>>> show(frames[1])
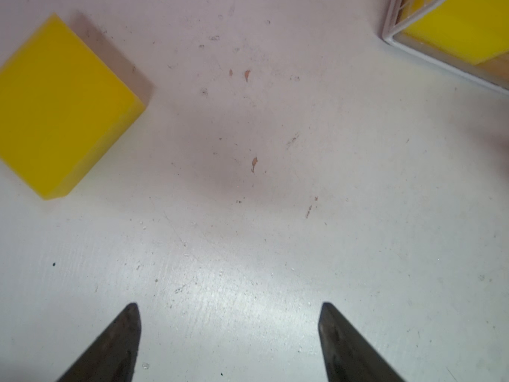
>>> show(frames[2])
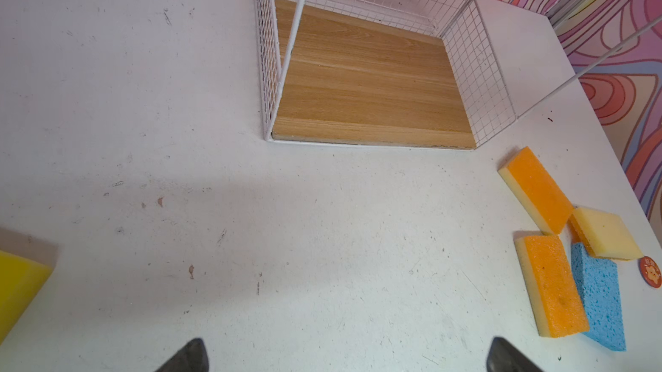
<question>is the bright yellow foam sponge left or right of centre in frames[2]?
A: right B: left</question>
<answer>A</answer>
